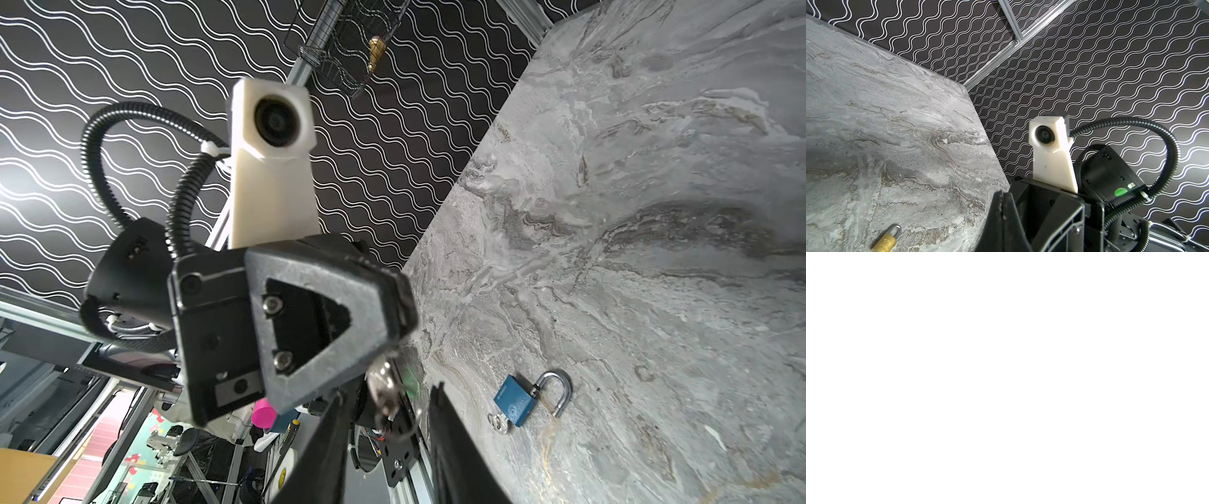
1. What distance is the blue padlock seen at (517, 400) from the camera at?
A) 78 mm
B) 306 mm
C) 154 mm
B)
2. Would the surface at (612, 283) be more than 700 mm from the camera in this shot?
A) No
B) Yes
A)
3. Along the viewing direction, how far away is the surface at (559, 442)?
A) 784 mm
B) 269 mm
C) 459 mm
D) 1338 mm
B)
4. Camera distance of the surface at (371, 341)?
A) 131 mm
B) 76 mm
B)
